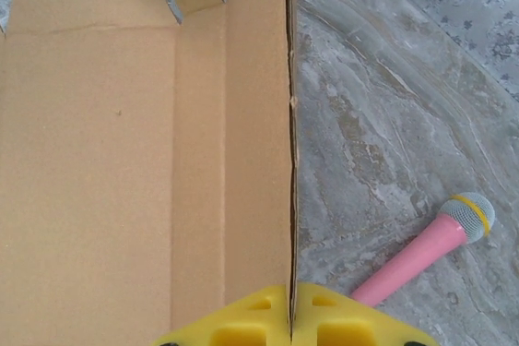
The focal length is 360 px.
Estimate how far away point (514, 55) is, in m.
0.468
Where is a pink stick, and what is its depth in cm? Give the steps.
Location: (410, 263)
Endpoints: (359, 286), (490, 202)
Size in the image = sqrt((490 - 359)**2 + (286 - 202)**2) = 156 px
True size ~ 16.0 cm
Distance = focal length * true size / size in the image = 360 * 16.0 / 156 = 36.9 cm
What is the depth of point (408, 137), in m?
0.432
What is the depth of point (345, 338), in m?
0.072
